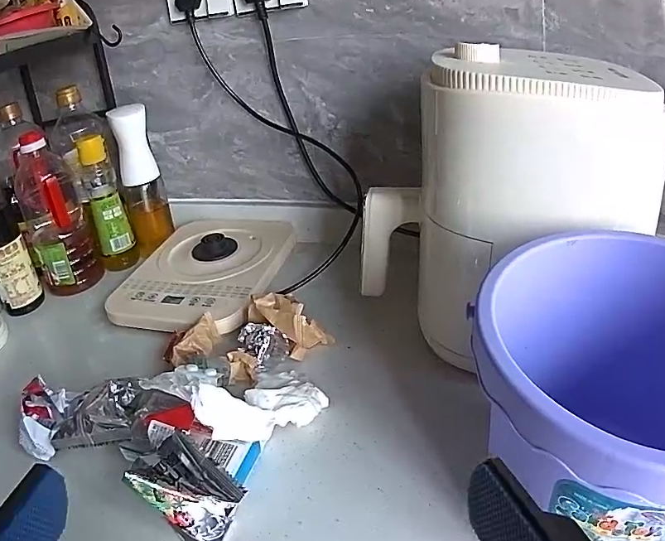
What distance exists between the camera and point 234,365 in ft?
1.378

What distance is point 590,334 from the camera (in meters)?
0.320

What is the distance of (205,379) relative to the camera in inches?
15.30

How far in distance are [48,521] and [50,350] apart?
0.489 metres

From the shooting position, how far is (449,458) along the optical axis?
0.356 meters

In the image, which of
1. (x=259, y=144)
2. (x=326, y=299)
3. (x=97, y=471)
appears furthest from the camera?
(x=259, y=144)

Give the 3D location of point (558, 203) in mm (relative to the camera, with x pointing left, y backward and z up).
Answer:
(-158, -327, 49)

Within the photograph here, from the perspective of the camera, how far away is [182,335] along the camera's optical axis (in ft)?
1.476

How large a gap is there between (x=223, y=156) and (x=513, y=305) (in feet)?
1.557

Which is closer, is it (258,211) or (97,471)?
(97,471)

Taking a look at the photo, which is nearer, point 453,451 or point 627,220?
point 627,220

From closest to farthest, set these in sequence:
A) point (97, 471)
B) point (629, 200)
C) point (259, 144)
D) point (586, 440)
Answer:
point (586, 440) → point (629, 200) → point (97, 471) → point (259, 144)

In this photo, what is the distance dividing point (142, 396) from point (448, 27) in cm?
47.1

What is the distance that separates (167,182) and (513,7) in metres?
0.511

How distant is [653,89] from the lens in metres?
0.299

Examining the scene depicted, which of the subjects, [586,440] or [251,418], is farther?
[251,418]

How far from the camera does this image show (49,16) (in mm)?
498

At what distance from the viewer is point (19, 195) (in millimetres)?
532

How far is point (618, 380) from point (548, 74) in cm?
22.0

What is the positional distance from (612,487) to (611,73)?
32.7 cm

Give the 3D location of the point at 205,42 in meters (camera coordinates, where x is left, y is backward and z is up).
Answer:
(0.147, -0.569, 0.284)

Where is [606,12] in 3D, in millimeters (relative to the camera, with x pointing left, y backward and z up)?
(-298, -433, 277)

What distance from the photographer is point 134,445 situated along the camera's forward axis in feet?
1.153
